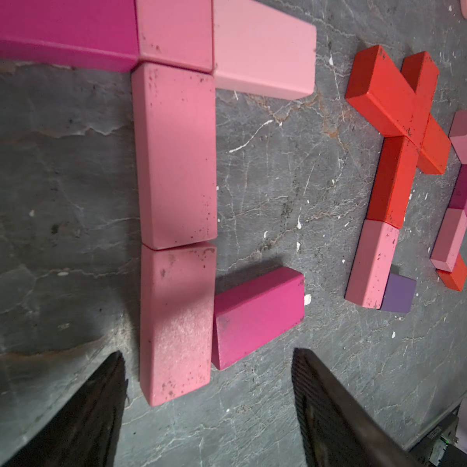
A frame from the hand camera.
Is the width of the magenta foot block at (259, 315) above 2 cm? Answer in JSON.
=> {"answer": true}
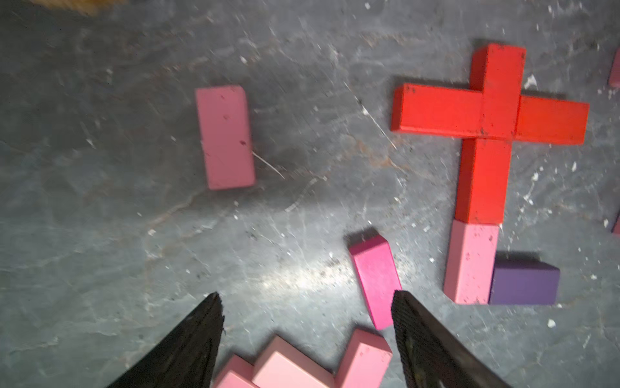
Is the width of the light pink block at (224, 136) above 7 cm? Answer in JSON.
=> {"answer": false}
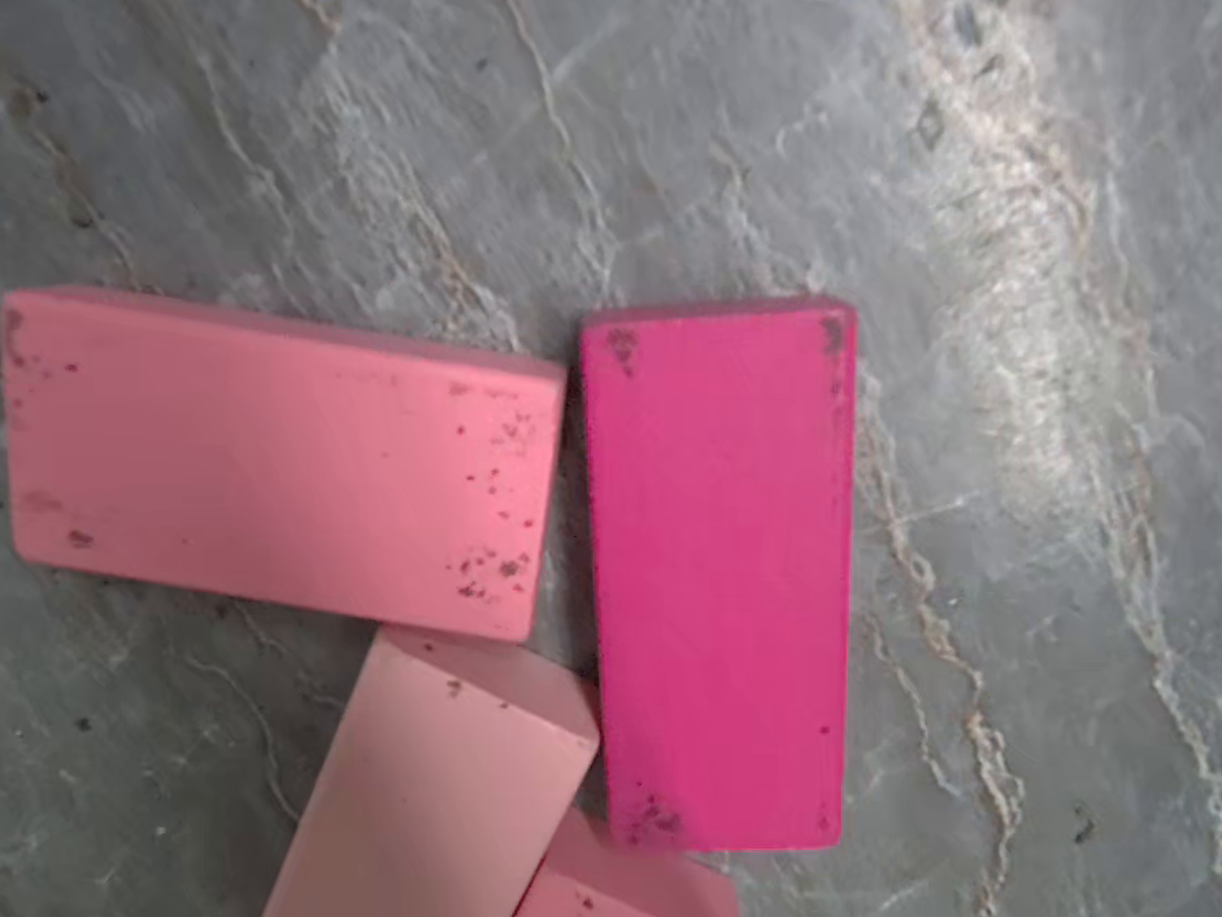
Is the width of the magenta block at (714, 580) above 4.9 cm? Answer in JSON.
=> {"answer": false}
